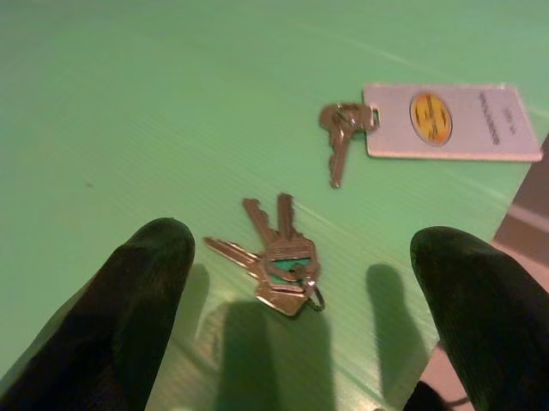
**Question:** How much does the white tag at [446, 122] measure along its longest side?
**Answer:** 8.0 cm.

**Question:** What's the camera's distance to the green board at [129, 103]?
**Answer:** 22.7 cm.

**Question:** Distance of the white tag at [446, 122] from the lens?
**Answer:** 19.2 cm.

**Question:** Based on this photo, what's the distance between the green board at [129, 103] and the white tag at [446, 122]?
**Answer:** 19.5 cm.

